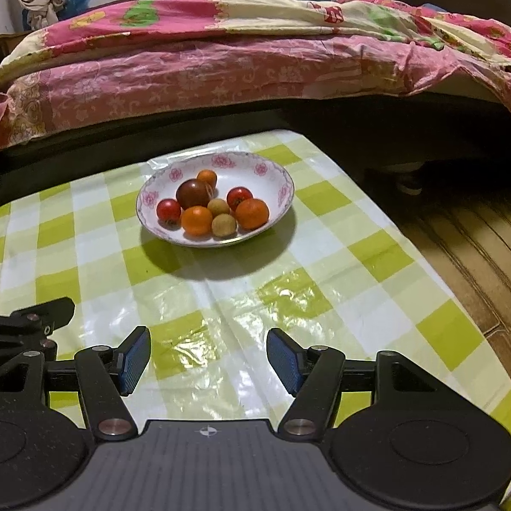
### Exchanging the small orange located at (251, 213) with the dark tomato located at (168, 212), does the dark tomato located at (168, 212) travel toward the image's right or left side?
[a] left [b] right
b

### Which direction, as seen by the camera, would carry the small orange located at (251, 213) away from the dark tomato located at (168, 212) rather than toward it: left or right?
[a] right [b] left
a

